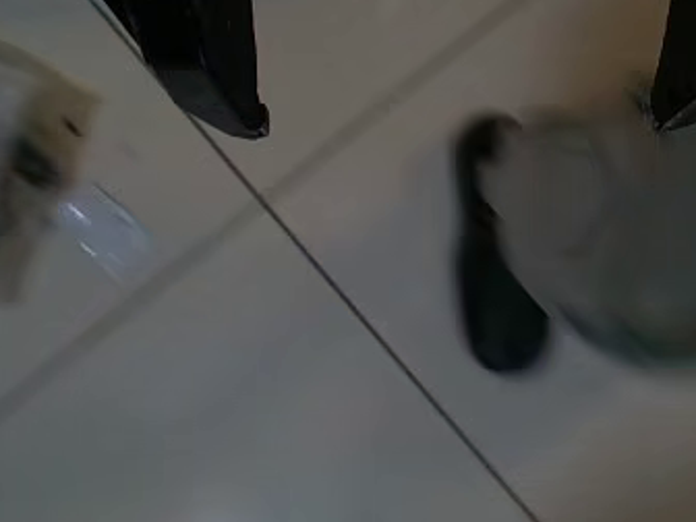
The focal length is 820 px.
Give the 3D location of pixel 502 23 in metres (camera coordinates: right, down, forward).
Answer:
(0.125, -0.191, 0.650)

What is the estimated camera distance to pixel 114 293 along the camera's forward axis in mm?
611

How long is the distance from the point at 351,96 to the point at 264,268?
0.152 metres

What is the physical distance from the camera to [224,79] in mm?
95

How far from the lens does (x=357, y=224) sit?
62.1 centimetres

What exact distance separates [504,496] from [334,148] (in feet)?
0.934

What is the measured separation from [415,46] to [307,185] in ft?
0.468

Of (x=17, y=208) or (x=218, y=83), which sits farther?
(x=17, y=208)

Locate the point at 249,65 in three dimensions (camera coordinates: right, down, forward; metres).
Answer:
(-0.013, -0.026, 0.107)

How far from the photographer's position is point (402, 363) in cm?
60.1

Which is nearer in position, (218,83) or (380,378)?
(218,83)

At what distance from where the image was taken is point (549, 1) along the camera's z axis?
0.654m

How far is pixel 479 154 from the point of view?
60.5 centimetres

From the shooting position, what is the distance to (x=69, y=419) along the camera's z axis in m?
0.595

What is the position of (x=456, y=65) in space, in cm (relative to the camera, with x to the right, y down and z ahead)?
(8.7, -15.5, 64.3)

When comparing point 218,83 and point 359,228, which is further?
point 359,228

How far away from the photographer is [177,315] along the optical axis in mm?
608

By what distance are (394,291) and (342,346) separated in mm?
56

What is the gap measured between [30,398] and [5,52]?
0.892 ft

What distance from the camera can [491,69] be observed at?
642mm

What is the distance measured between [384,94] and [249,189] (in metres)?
0.129
